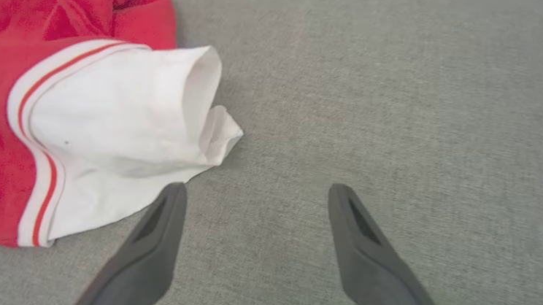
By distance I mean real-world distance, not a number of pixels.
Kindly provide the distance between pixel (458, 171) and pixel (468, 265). It comes to 5.0cm.
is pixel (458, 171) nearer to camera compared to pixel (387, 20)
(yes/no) yes
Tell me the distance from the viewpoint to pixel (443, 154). 21.0cm, roughly.
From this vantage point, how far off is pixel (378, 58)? I'd say 24.6cm.
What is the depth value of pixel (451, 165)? 20.6cm or so.
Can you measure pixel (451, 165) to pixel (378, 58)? It comes to 8.6cm.
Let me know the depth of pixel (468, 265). About 18.3cm.
